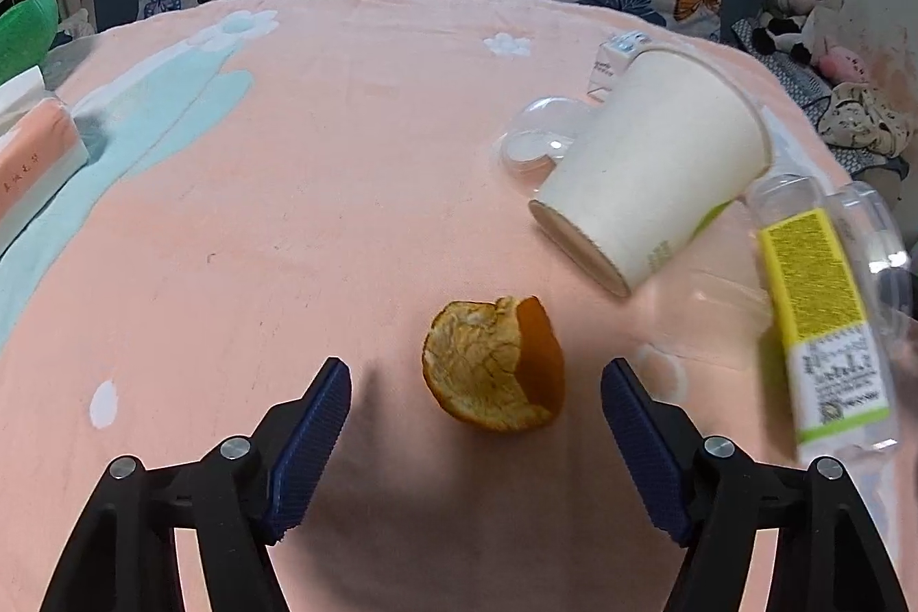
Q: Locate a yellow label with one point.
A: (823, 331)
Q: Where in the image do you see a pink blanket, and how far from the camera (in cm)?
A: (336, 132), 22.0 cm
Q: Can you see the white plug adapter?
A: No.
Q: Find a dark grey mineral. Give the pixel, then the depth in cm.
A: No dark grey mineral visible.
Q: Find a paper cup and give the pixel.
A: (652, 163)
